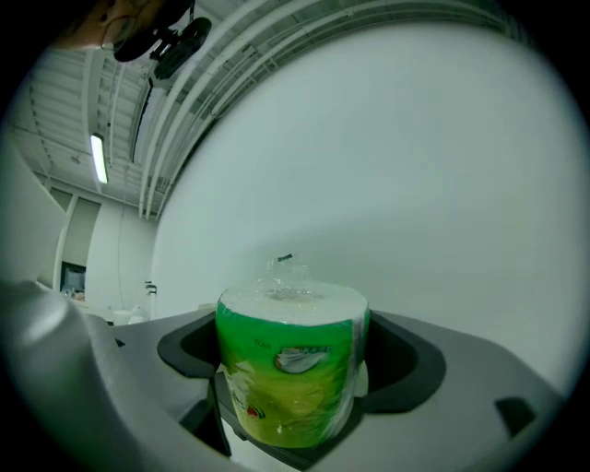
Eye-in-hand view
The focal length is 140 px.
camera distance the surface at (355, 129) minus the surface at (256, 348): 10cm
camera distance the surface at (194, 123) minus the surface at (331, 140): 82cm
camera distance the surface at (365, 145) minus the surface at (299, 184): -5cm
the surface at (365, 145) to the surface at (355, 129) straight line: 4cm
